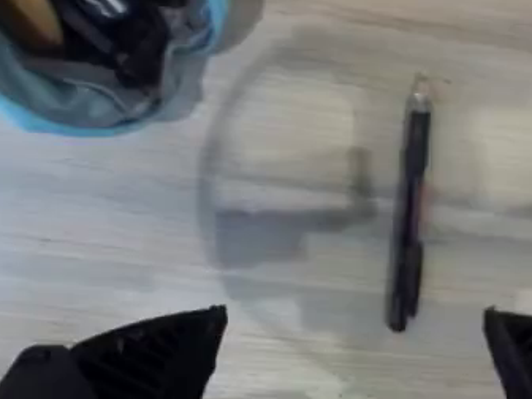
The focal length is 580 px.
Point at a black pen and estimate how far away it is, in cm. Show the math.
Position in the image: (409, 219)
Edges: (399, 332), (423, 78)
Apparent span = √((423 - 399)² + (332 - 78)²) = 255 px
Real span ≈ 14.4 cm
Distance from the camera = focal length · real span / apparent span = 580 · 14.4 / 255 = 32.8 cm
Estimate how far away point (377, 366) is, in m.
0.363
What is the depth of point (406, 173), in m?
0.318
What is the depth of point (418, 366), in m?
0.365
